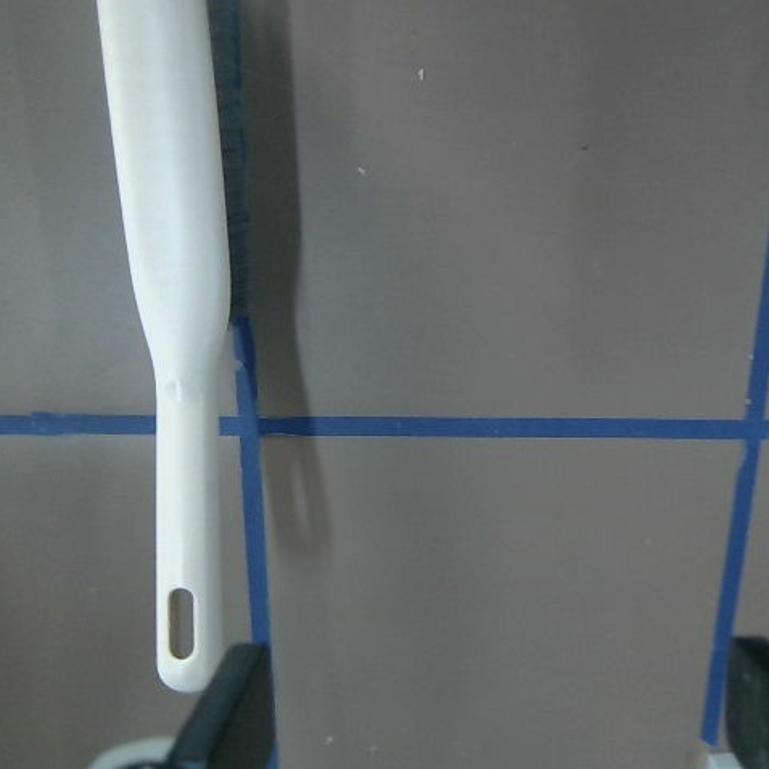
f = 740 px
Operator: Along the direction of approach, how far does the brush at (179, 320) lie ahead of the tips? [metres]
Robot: 0.132
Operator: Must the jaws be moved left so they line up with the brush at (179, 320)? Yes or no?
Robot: yes
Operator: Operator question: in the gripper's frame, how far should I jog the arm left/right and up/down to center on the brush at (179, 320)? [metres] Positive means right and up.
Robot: [-0.112, 0.072]
